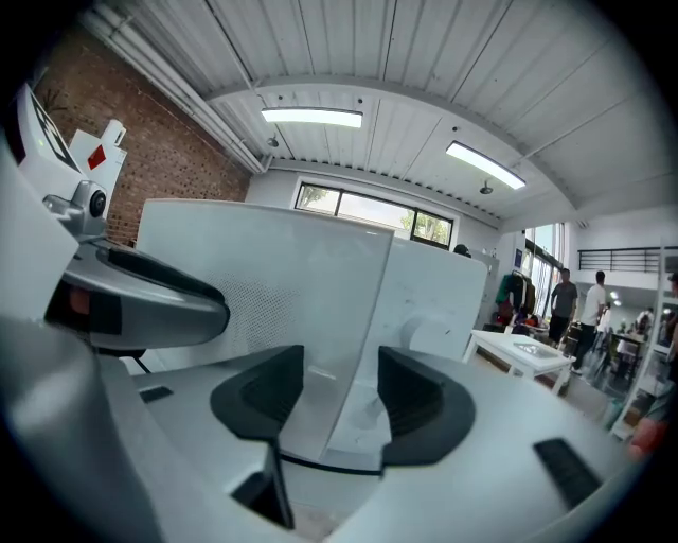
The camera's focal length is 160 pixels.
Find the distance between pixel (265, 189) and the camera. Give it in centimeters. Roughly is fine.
About 315 centimeters.
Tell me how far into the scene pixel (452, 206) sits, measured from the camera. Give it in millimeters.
About 2904 millimeters.
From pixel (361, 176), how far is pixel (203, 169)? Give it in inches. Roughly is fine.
About 113 inches.
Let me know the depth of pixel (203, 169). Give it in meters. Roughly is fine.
About 1.88 meters.
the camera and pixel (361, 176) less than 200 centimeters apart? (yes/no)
No.
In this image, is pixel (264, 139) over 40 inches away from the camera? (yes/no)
Yes.
